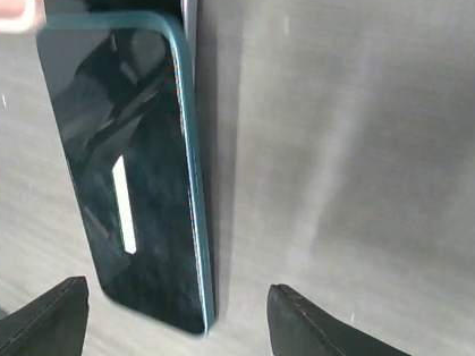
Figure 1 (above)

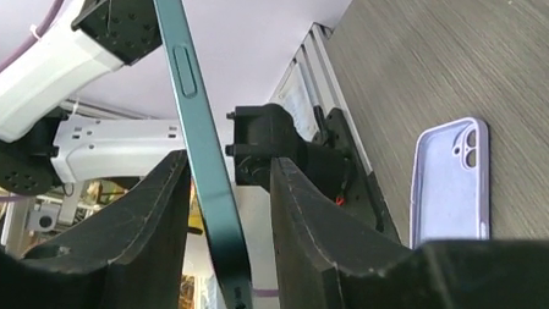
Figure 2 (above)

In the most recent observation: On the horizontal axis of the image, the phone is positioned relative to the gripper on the right.
